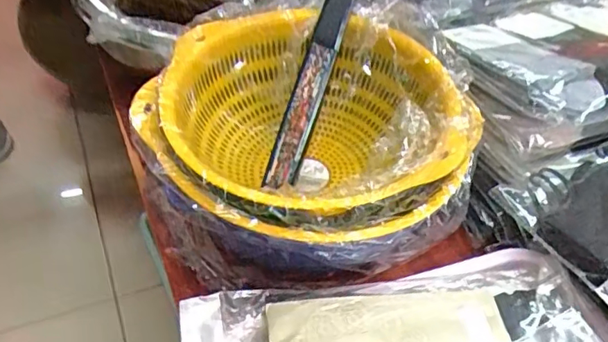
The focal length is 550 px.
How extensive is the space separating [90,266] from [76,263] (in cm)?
2.9

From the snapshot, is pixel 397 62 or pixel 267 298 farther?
pixel 397 62

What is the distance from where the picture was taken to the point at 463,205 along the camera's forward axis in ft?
1.44

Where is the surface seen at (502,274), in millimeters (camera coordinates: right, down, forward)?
(159, 83, 431)

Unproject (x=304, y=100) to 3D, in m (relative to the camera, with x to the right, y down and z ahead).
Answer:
(0.001, -0.067, 0.529)

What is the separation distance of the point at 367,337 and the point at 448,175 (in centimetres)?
14.0

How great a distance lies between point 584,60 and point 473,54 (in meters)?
0.10

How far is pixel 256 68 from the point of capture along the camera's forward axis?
56.6 cm

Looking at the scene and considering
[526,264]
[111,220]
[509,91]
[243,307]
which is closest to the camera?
[243,307]

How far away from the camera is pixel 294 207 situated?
1.290 feet

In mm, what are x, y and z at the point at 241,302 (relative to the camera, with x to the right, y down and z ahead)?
(-45, 95, 391)

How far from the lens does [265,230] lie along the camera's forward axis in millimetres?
394

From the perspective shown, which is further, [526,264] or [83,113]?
[83,113]

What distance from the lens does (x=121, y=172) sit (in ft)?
4.18

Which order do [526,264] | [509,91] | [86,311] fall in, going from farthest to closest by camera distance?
[86,311] > [509,91] > [526,264]

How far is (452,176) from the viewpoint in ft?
1.40

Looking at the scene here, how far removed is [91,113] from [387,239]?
1.21 m

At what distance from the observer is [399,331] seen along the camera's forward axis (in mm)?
385

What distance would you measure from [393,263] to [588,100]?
0.765ft

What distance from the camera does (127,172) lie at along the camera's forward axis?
127.6cm

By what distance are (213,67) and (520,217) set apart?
0.32 meters

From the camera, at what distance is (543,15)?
0.66m

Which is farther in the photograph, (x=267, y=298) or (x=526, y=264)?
(x=526, y=264)
